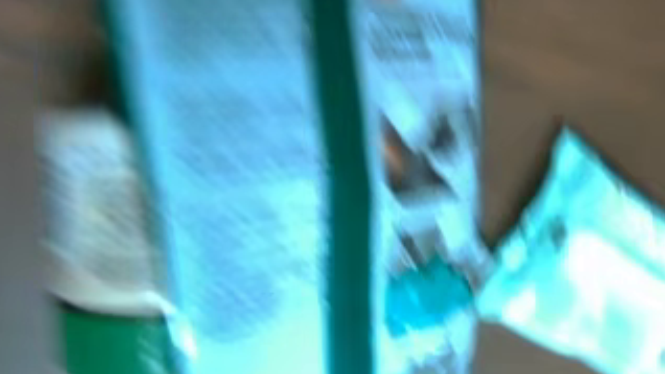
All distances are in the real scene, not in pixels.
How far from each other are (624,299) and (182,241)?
21.4 cm

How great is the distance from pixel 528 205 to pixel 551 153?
26 millimetres

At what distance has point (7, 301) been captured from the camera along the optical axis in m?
0.267

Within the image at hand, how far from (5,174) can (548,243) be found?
0.218 meters

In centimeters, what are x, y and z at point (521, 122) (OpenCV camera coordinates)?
(8.4, -2.9, 29.5)

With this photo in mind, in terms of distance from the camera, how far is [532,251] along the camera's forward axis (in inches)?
11.70

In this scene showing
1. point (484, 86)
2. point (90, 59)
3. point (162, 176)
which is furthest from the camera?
point (484, 86)

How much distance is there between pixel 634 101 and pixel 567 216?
0.063 m

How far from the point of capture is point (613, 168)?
11.99 inches

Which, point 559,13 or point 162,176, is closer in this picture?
point 162,176

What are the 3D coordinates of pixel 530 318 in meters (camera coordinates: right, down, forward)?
(0.092, 0.061, 0.303)

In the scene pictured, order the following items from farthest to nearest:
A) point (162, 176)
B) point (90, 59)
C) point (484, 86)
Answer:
point (484, 86)
point (90, 59)
point (162, 176)

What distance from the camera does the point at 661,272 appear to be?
1.025 ft

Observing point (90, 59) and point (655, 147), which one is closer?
point (90, 59)

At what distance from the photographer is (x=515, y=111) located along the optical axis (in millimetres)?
295

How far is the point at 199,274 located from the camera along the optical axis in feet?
0.698

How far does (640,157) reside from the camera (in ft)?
1.005

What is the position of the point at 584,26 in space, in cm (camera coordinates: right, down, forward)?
(11.2, -7.2, 29.7)

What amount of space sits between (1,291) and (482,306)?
189mm

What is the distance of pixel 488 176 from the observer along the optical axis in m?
0.295

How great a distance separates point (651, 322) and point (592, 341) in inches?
1.33

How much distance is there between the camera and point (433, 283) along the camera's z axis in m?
0.251
